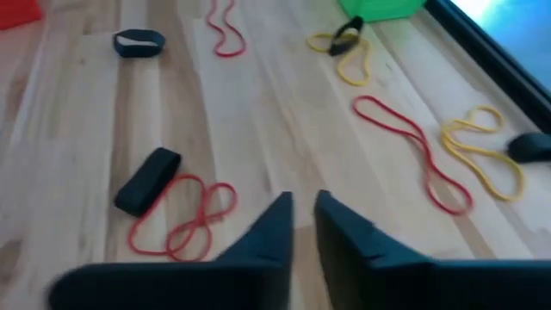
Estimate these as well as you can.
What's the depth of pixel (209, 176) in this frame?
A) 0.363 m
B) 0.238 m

B)

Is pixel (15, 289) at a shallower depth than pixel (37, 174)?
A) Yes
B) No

A)

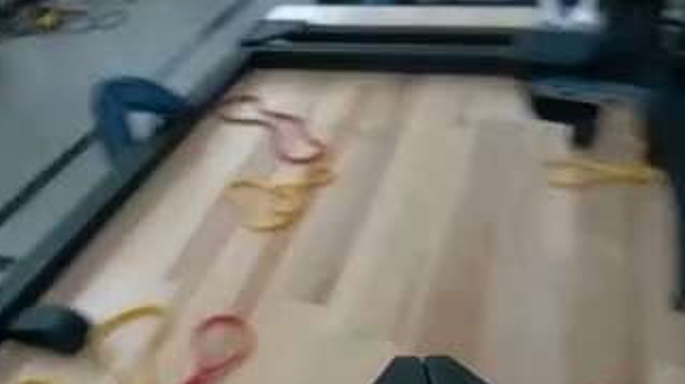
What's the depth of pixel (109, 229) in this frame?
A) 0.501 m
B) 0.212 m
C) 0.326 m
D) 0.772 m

A)

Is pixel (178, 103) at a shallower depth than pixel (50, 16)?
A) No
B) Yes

B)

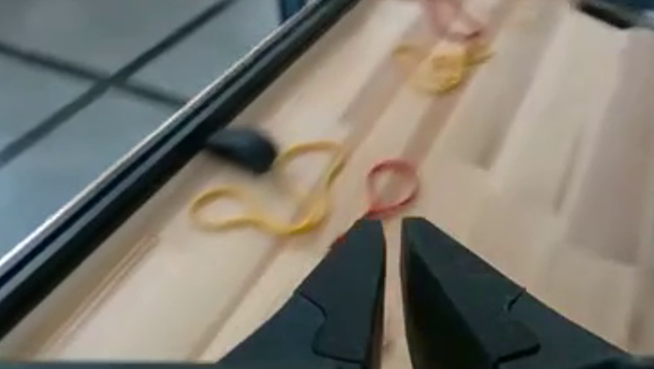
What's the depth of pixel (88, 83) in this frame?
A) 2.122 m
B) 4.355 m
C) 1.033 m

A)

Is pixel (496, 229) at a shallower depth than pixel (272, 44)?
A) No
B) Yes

B)

